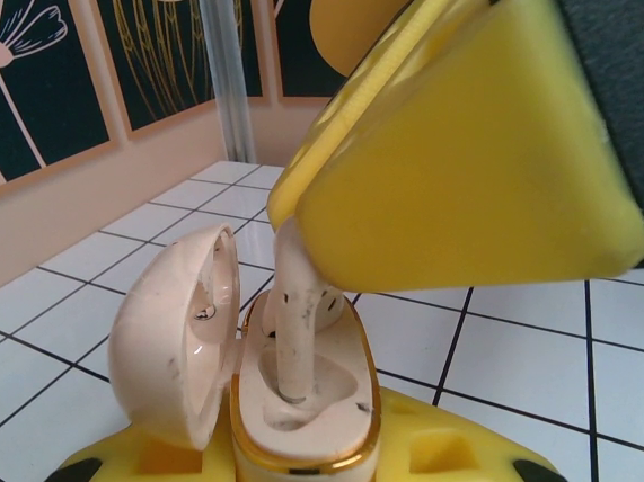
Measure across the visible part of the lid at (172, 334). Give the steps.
Physical size ≈ 3.1 cm
Edges: (165, 439), (179, 240)
Size in pixels = √((179 − 165)² + (439 − 240)²) = 199 px
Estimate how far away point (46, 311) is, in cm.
47.5
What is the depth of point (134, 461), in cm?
6.4
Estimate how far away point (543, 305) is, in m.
0.410
